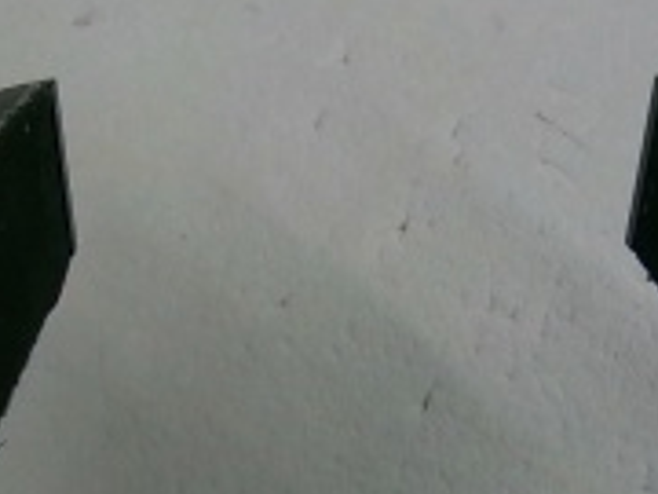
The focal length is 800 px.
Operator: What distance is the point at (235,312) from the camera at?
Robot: 13.5 cm
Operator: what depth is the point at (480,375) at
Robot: 13.7 cm
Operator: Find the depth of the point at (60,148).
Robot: 10.0 cm
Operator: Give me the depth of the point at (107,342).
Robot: 12.9 cm
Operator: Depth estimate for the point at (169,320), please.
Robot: 13.3 cm
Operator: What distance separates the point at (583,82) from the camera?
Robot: 17.4 cm
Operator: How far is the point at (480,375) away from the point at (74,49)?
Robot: 10.1 cm
